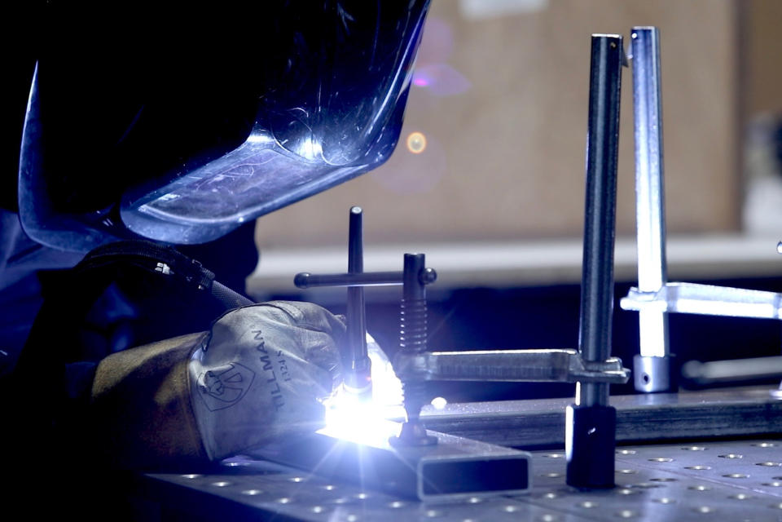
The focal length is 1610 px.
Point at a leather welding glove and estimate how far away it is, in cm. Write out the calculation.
Location: (217, 387)
Edge pixels: (95, 428), (342, 335)
Apparent size = sqrt((342 - 95)^2 + (428 - 335)^2) = 264 px
True size: about 18.3 cm
Distance from the camera = focal length * true size / apparent size = 1610 * 18.3 / 264 = 111.6 cm
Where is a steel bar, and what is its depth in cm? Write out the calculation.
Location: (650, 210)
Edge pixels: (645, 27), (655, 389)
Apparent size = sqrt((655 - 645)^2 + (389 - 27)^2) = 362 px
True size: about 29.3 cm
Distance from the camera = focal length * true size / apparent size = 1610 * 29.3 / 362 = 130.3 cm
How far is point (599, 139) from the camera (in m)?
1.042
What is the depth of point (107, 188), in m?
1.227
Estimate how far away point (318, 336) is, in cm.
115.6
